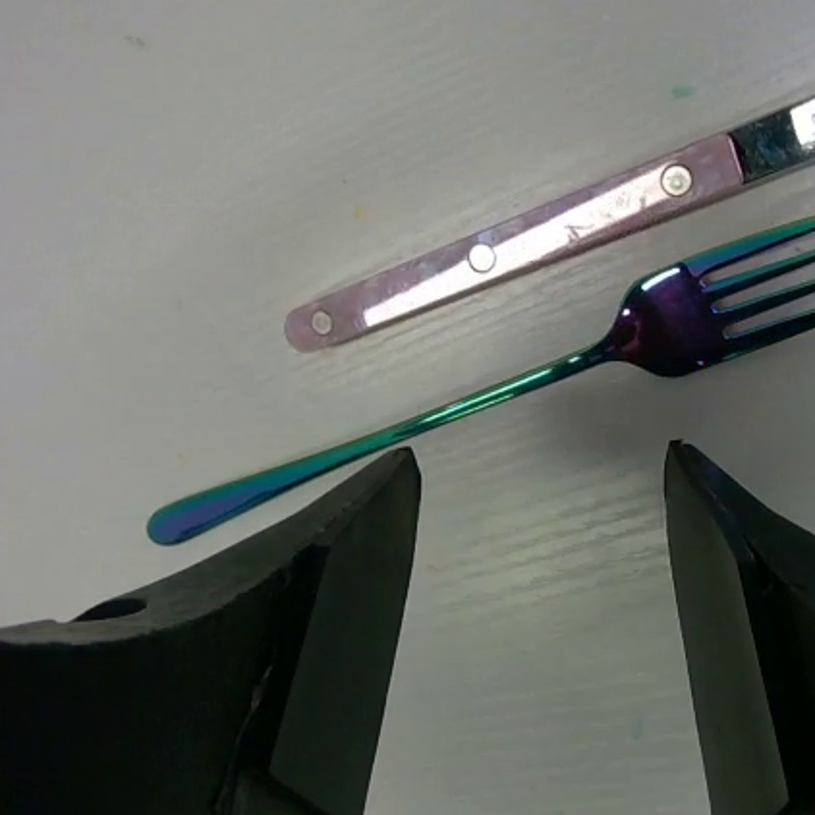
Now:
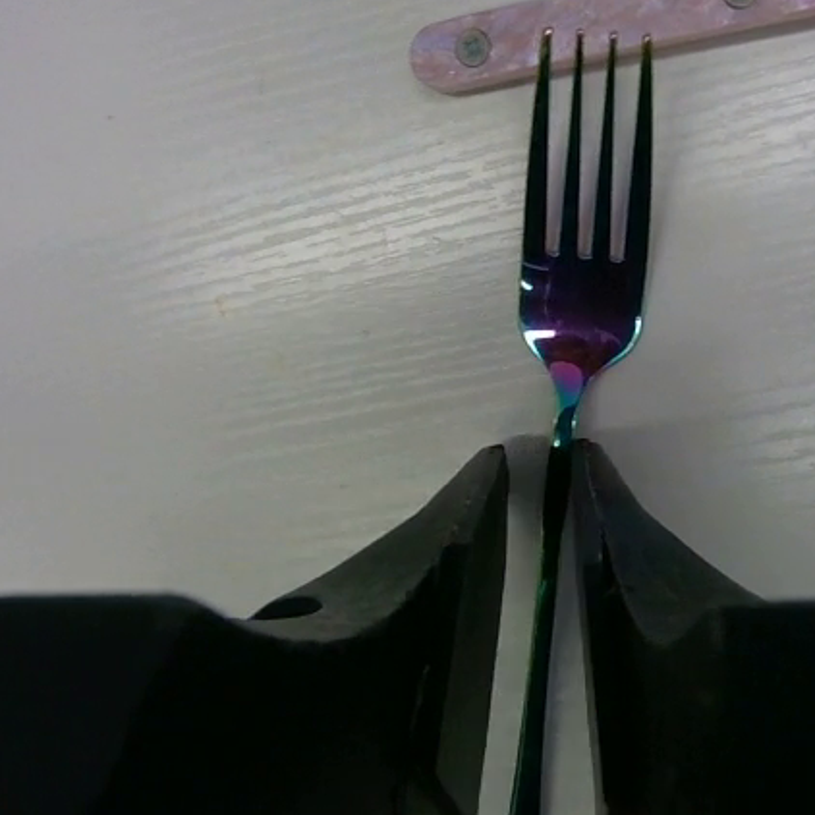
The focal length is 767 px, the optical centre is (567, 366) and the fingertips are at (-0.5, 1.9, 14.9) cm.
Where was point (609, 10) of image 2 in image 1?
[400, 285]
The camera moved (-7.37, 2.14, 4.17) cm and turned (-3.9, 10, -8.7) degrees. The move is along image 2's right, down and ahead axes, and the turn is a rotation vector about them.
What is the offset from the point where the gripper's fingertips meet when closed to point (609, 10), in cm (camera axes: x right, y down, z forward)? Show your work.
In image 1: (400, 285)
Lens distortion: small
With the camera's turn undone = (400, 285) rotated by (3.9, -10, 8.7) degrees = (270, 189)
Disparity in x = 270 - 609 = -339 px
Pixels from centre = 270 - 567 = -297 px
Depth = (focal length * move right - pixels from centre * move ahead) / disparity = (767 * (-7.37) - (-297) * 4.17) / (-339) = (-5652.79 - (-1238.49)) / (-339) = -4414.3 / (-339) = 13.0 cm
Right of the camera = (x - centre x) * depth / focal length = (609 - 567) * 13.0 / 767 = 0.7 cm
Down from the camera = (y - centre y) * depth / focal length = (10 - 366) * 13.0 / 767 = -6.0 cm
From the fingertips = (right, down, depth) - fingertips = (0.7, -6.0, 13.0) - (-0.5, 1.9, 14.9) = (1.2, -7.9, -1.9) cm
Would closing now pinch that exact spot? no
